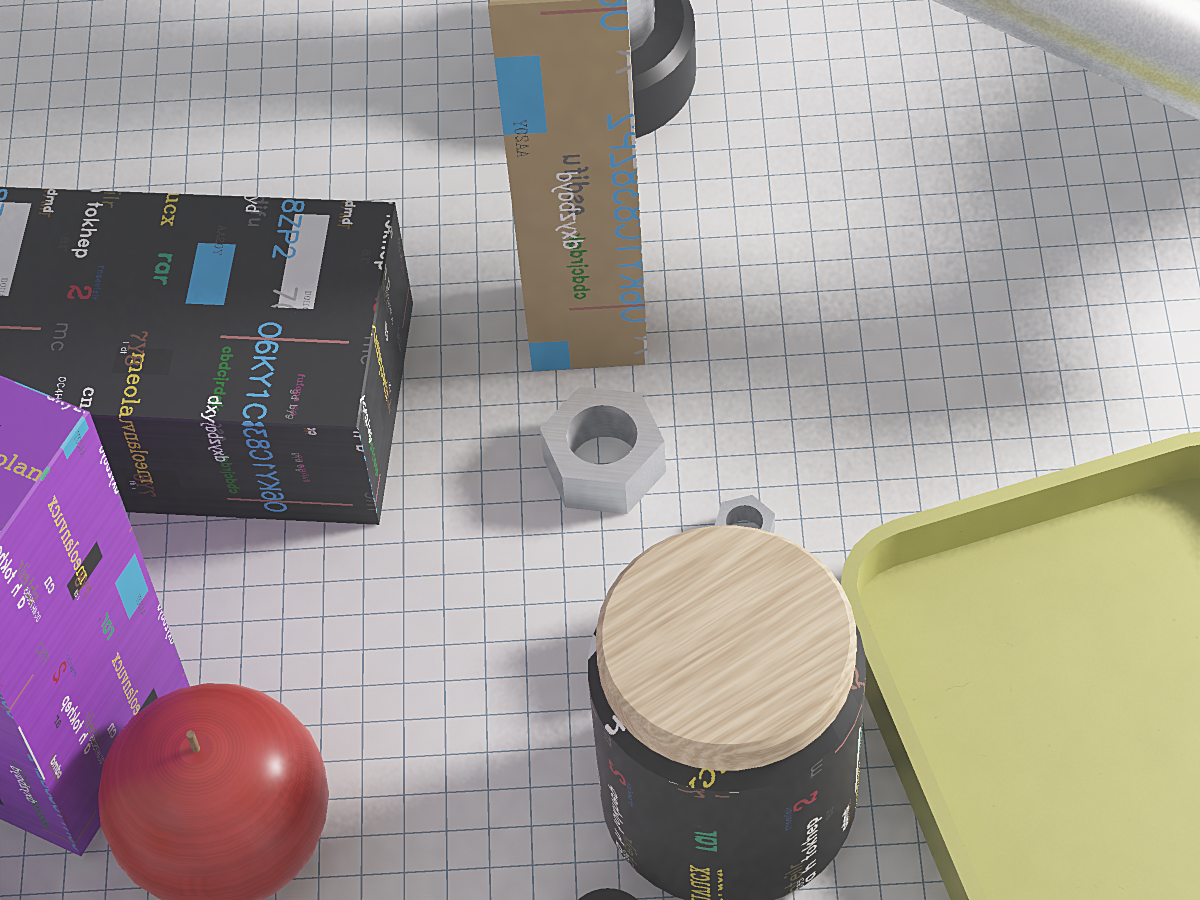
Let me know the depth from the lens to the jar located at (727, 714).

0.801 m

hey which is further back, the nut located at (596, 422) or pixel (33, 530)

The nut located at (596, 422)

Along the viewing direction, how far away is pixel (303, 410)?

0.925 m

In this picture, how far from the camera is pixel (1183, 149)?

1.047 m

